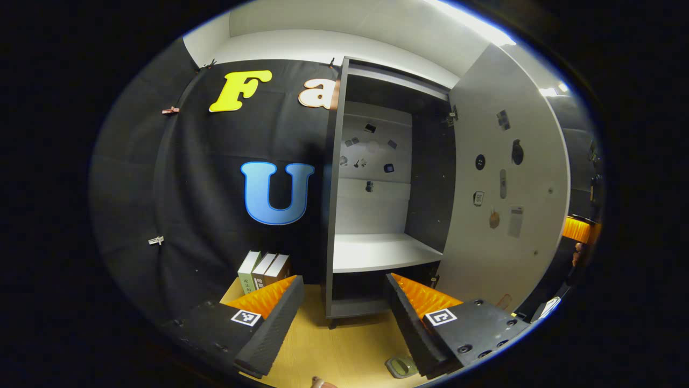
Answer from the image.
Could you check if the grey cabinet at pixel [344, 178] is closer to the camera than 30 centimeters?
No.
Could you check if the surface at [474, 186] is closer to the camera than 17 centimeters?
No.
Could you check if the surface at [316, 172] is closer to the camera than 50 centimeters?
No.
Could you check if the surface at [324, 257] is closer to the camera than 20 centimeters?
No.
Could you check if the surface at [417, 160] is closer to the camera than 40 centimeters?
No.
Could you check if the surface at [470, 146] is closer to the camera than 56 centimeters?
Yes.
